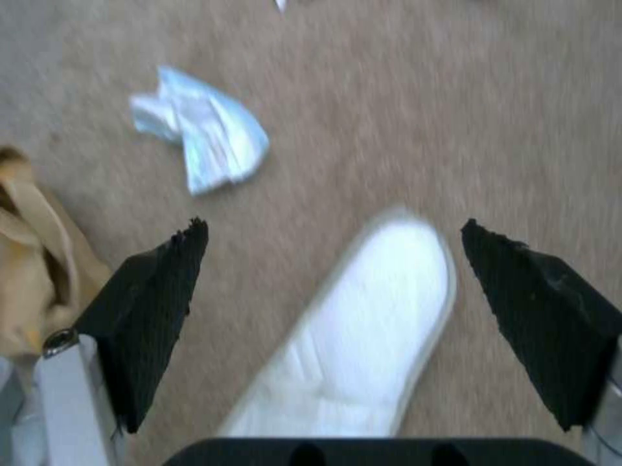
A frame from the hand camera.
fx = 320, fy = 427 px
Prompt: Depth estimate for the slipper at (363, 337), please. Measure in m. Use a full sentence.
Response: From the lens, the slipper at (363, 337) is about 0.222 m away.

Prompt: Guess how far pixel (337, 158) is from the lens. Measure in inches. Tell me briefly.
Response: Pixel (337, 158) appears at a camera distance of 12.2 in.

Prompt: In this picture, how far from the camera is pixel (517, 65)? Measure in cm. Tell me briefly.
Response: Measured from the camera, pixel (517, 65) is 34.5 cm away.

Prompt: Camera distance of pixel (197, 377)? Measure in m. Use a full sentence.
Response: Relative to the camera, pixel (197, 377) sits at a depth of 0.243 m.

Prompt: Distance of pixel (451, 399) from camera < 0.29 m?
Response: yes

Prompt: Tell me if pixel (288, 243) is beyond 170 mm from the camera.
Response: yes

